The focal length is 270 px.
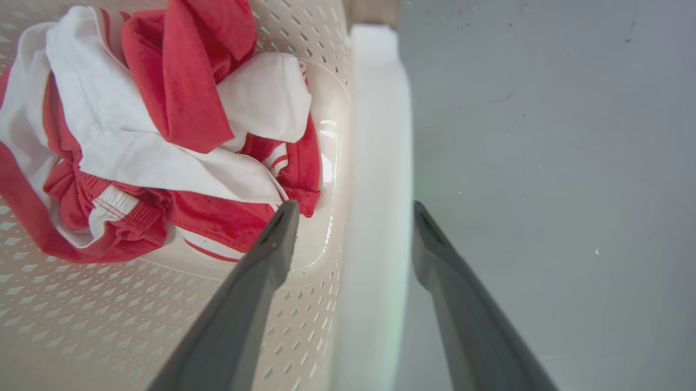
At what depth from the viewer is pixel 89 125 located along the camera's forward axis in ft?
0.55

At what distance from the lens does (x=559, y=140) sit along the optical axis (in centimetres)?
19.1

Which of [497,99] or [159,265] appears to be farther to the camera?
[159,265]

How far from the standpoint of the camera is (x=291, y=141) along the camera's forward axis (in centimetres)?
20.0

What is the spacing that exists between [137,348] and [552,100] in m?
0.33

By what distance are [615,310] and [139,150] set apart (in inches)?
14.59

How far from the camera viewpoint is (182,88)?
137 millimetres

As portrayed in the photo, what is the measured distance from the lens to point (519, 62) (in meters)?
0.19

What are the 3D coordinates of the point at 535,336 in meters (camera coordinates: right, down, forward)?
(0.158, 0.120, 0.218)

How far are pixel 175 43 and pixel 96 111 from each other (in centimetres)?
8.4

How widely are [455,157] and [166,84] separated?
19.0 cm

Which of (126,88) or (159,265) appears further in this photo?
(159,265)

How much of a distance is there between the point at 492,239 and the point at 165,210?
0.878ft

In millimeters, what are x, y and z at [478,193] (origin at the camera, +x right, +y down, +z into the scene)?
(102, 0, 207)

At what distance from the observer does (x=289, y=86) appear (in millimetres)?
185

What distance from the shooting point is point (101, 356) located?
16.5cm

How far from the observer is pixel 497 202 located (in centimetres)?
20.5

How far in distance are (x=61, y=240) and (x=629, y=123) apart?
43.7 cm

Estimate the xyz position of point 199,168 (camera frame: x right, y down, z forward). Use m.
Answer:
(-0.097, -0.017, 0.179)

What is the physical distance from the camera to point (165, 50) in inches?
5.07

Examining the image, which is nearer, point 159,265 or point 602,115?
point 602,115
